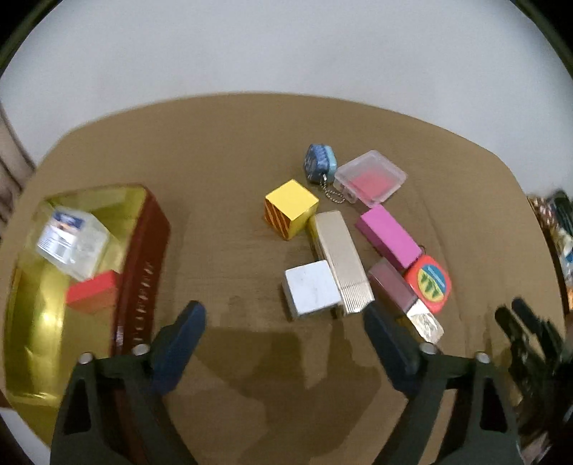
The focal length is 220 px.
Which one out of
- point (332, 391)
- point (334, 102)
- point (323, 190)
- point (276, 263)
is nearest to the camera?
point (332, 391)

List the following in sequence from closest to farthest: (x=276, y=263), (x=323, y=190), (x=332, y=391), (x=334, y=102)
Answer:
1. (x=332, y=391)
2. (x=276, y=263)
3. (x=323, y=190)
4. (x=334, y=102)

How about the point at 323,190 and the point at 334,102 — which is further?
the point at 334,102

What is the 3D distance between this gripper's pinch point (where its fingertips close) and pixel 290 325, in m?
0.054

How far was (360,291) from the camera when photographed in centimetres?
16.9

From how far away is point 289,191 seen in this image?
0.196m

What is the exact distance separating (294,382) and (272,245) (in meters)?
0.126

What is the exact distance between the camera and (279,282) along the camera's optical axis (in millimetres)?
192

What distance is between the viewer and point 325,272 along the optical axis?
0.169m

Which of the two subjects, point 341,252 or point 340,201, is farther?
point 340,201

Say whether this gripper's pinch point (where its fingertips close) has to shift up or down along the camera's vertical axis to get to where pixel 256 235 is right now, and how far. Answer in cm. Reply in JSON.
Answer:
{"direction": "up", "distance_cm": 4.3}

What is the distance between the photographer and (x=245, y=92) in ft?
1.122

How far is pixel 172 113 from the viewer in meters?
0.312

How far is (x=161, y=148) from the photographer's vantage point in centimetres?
26.5

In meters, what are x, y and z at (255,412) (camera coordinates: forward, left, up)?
(0.136, 0.027, -0.133)

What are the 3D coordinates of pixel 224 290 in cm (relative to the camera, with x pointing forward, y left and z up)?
(18.3, 5.6, -4.0)

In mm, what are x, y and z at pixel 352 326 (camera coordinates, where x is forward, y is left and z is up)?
(178, -56, -72)

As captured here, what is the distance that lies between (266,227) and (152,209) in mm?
111

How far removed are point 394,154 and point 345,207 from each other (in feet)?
0.534

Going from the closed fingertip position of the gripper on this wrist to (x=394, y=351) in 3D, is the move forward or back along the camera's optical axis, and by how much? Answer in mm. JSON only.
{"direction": "back", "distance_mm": 57}

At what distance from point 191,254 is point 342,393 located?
0.605 ft

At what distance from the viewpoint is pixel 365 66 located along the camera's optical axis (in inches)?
10.81

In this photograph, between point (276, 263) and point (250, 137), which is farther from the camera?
point (250, 137)

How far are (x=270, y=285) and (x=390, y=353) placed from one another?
128 mm

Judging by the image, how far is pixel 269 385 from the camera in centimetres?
14.9

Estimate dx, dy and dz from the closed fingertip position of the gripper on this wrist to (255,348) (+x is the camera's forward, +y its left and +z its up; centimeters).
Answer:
(3.2, 2.7, -4.9)

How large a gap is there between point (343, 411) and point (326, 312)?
91 mm
